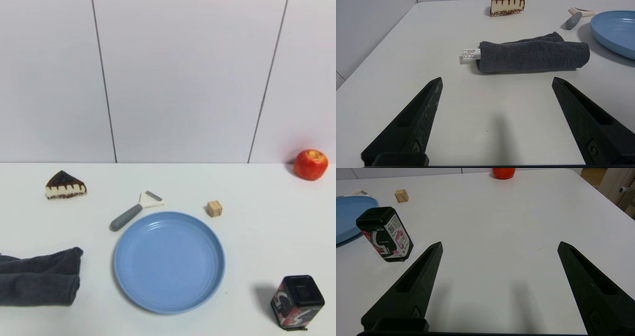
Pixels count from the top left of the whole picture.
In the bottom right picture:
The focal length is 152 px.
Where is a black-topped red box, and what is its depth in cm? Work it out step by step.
Pixel: (383, 234)
Opposite edges: (372, 245), (401, 222)
Size in the image = √((401 - 372)² + (245 - 222)²) = 37 px
Actual size ≈ 5.5 cm
Depth = focal length × actual size / size in the image = 152 × 5.5 / 37 = 22.6 cm
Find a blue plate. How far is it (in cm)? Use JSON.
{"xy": [349, 212], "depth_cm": 38.2}
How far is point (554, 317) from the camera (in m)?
0.179
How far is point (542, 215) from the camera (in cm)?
33.4
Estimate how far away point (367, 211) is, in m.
0.217
